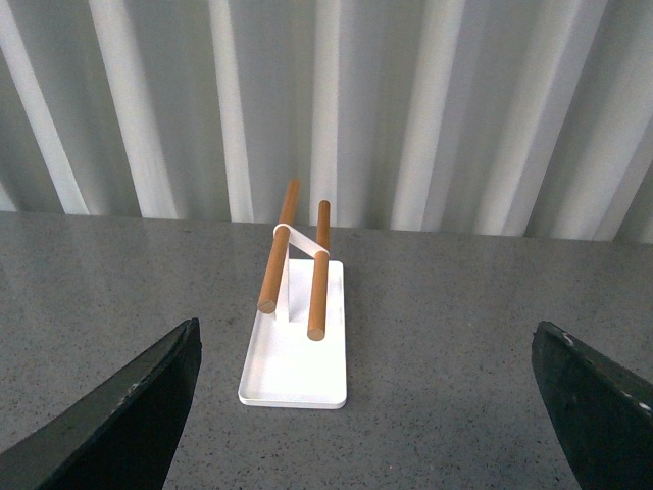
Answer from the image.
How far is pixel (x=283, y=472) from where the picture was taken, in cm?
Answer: Looks like 34.7cm.
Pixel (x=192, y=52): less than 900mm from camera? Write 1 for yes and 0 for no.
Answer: 1
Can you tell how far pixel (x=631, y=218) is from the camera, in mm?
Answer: Maybe 725mm.
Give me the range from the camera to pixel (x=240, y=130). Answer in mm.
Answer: Approximately 616mm.
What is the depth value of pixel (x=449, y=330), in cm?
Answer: Looks like 50.5cm.
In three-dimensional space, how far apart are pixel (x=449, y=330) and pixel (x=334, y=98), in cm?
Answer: Roughly 36.2cm in a straight line.
